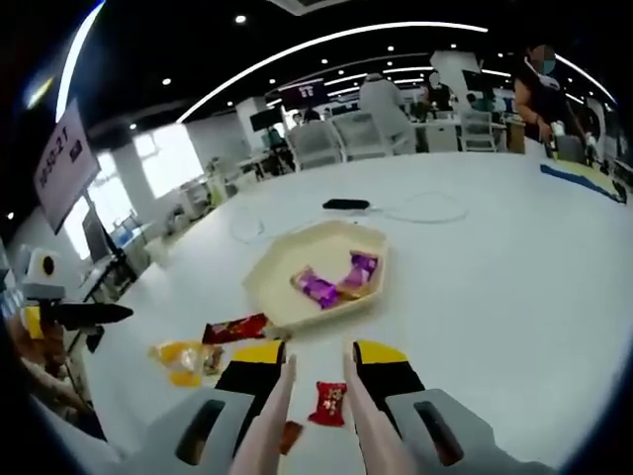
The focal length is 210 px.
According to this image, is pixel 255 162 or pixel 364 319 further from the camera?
pixel 255 162

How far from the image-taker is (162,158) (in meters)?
3.556

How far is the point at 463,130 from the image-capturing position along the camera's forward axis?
6.008 ft

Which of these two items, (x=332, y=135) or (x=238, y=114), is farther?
(x=238, y=114)

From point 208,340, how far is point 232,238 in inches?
13.01

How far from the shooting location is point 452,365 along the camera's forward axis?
14.0 centimetres

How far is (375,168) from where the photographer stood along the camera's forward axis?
70.1cm

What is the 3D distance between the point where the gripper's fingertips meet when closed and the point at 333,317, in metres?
0.110

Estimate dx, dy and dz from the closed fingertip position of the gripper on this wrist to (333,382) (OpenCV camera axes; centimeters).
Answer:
(0.2, 7.3, 3.9)

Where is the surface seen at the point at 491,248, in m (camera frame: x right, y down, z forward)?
(0.253, 0.005, 0.234)

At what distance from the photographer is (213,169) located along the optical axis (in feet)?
10.913

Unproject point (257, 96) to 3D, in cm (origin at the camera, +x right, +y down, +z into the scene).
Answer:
(-173.8, -415.6, 456.5)

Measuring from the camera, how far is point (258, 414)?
0.045 metres

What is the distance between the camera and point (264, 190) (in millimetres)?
877

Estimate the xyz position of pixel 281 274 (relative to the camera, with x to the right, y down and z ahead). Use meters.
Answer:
(-0.061, 0.046, 0.324)

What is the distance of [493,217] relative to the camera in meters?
0.289

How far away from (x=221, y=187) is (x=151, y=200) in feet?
6.165

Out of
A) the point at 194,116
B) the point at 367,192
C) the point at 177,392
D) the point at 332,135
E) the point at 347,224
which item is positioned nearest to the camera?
the point at 177,392

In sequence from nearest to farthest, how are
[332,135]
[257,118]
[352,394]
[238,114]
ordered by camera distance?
[352,394] → [332,135] → [257,118] → [238,114]

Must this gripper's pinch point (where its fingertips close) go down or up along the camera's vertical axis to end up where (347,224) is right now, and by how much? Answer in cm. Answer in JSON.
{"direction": "up", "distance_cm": 9.1}

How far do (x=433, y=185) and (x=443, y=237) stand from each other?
235 millimetres

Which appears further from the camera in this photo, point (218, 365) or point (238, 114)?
point (238, 114)

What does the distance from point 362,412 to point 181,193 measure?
4.977 metres

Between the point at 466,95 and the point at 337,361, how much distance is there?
15.138ft

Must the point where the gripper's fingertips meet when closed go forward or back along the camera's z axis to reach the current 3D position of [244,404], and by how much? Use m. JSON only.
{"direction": "back", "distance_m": 0.081}

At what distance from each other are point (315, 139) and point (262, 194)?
1.314 m

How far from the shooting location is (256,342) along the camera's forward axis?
0.753ft
